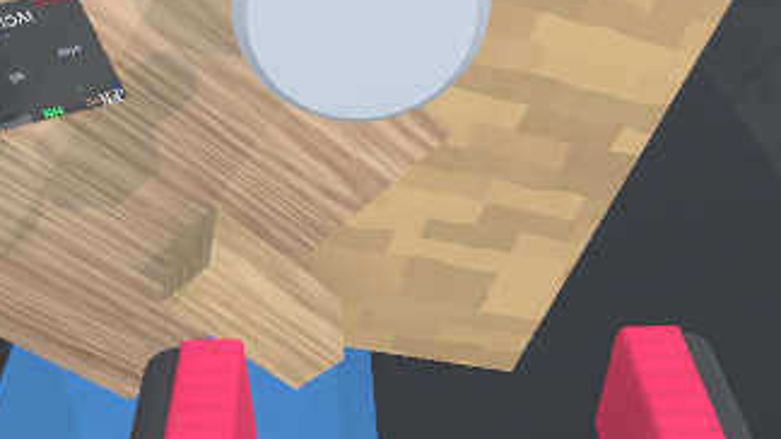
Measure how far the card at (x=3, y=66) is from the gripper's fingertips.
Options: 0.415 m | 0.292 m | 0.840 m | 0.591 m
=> 0.292 m
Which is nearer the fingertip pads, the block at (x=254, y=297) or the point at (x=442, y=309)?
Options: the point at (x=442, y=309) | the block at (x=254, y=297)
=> the block at (x=254, y=297)
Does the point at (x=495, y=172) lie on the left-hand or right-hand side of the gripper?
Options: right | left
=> right
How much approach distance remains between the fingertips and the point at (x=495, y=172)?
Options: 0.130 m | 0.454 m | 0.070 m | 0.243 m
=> 0.243 m
